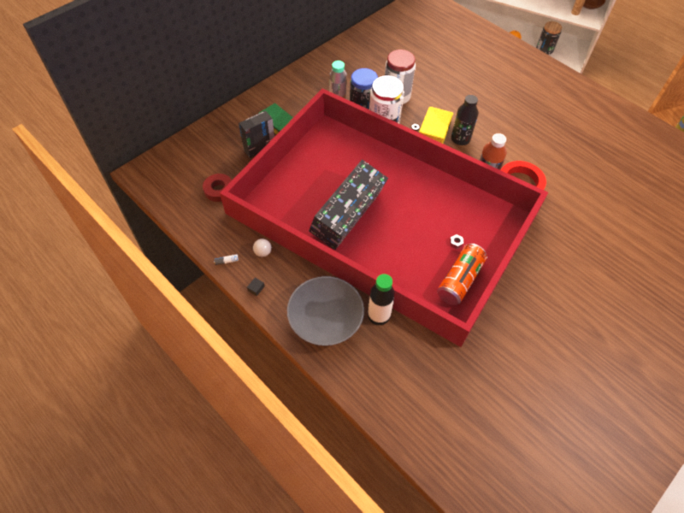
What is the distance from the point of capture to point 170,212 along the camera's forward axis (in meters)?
1.285

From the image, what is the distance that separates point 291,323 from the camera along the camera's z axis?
1.099 m

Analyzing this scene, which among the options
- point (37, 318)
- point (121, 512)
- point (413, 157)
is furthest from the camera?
point (37, 318)

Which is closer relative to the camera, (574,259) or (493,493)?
(493,493)

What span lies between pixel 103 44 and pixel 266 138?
39.9 centimetres

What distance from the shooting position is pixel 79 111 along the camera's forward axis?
3.950 feet

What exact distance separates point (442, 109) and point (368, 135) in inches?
7.80

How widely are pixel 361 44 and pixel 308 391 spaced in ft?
3.445

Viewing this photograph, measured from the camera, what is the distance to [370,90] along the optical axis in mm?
1401

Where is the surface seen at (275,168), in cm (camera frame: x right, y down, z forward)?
(-16.0, -21.1, 135.6)

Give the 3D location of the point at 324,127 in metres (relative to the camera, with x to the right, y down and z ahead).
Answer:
(-0.045, -0.328, 1.431)

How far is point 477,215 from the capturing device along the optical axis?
129.1 cm

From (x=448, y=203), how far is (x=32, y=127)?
6.166 feet

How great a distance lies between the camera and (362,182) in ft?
4.056

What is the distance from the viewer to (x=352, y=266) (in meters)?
1.128

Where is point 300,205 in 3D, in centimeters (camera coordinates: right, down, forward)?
(-9.6, -11.7, 129.7)

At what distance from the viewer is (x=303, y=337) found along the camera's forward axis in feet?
3.545

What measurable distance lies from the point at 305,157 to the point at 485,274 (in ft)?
1.686

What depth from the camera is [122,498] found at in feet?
5.160

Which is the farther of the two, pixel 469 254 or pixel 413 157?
pixel 413 157

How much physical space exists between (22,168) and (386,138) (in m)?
1.594

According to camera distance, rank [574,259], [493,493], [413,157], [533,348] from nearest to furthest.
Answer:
[493,493], [533,348], [574,259], [413,157]
